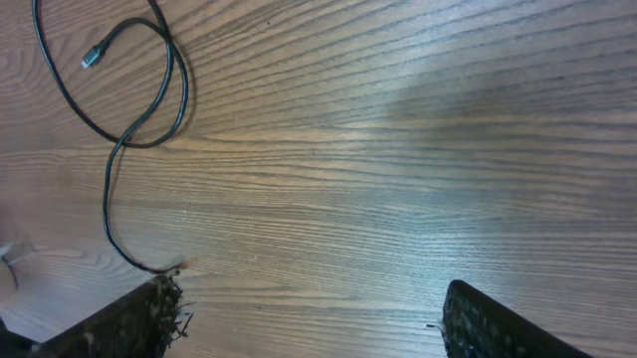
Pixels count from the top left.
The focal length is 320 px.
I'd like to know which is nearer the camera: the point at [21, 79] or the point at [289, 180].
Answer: the point at [289, 180]
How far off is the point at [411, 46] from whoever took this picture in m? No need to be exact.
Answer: 0.21 metres
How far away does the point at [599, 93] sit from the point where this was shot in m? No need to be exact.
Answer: 0.18 metres
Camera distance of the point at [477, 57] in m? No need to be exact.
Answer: 0.20 metres
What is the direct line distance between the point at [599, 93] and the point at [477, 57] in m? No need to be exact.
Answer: 0.07 metres
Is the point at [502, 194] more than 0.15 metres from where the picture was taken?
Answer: yep
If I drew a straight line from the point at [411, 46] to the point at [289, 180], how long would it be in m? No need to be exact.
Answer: 0.15 metres
